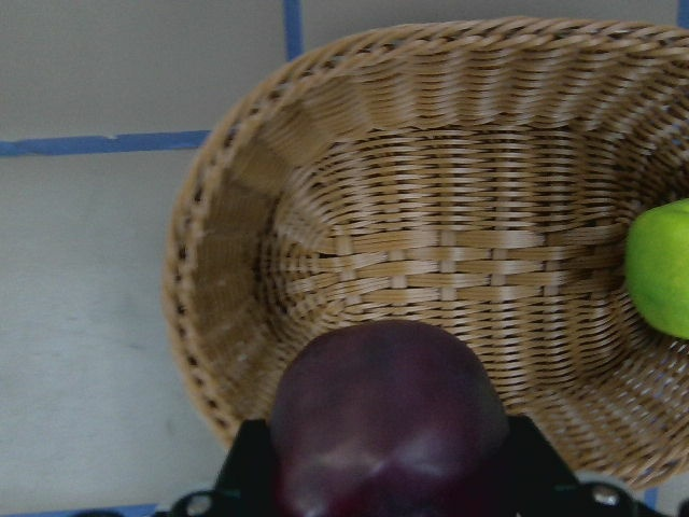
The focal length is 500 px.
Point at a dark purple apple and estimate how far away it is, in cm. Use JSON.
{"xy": [389, 419], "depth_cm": 11.9}
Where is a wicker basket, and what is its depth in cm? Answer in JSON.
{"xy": [450, 177], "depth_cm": 29.6}
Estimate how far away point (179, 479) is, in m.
0.325
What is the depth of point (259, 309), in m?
0.299
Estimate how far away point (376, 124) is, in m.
0.284
